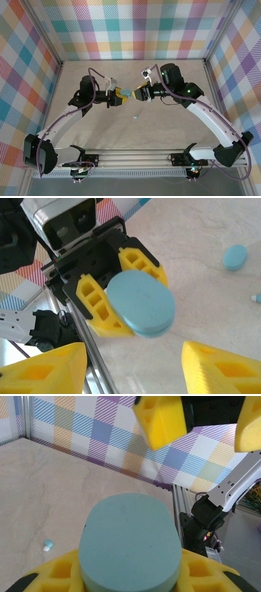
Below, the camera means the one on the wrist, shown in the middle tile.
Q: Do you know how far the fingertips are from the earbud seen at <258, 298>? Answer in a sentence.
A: The separation between the fingertips and the earbud seen at <258, 298> measures 37.1cm.
